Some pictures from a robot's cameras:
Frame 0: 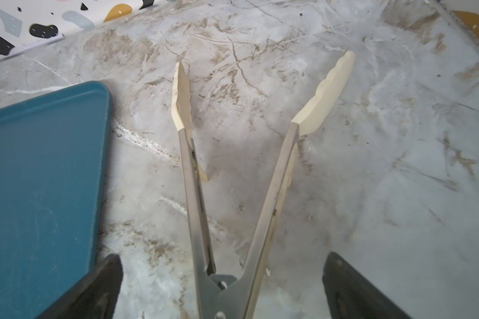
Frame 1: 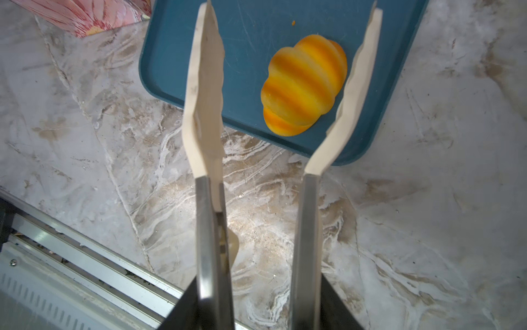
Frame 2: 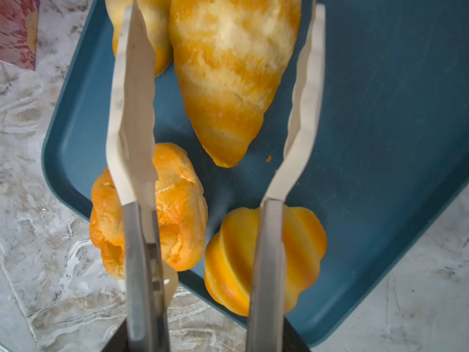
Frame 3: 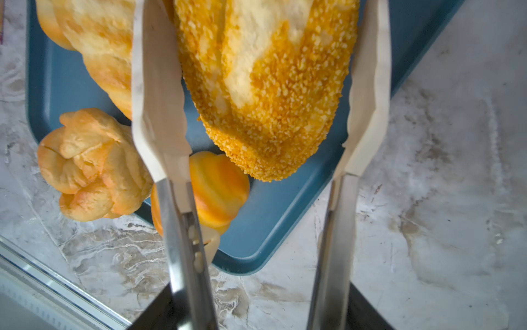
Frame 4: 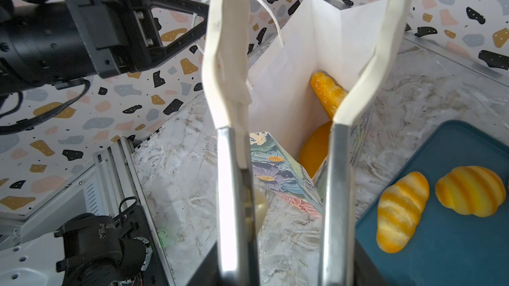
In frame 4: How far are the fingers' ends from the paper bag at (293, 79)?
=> About 22.4 cm from the paper bag at (293, 79).
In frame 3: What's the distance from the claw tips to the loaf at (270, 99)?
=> About 7.8 cm straight-line.
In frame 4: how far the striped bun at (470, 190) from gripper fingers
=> roughly 35.6 cm
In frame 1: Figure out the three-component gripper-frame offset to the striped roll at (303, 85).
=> I'd say 3.4 cm right, 7.4 cm up and 9.7 cm forward.
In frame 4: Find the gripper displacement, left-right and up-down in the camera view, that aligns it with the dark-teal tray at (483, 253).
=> It needs 28.3 cm right and 22.3 cm down.
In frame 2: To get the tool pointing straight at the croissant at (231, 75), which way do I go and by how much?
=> 1.2 cm right and 8.8 cm up, then it's aligned.
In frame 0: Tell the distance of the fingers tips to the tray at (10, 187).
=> Approximately 26.8 cm.
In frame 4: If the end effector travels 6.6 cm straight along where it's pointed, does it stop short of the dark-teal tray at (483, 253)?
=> Yes.
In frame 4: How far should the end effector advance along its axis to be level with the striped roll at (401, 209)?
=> That'd be 17.5 cm.
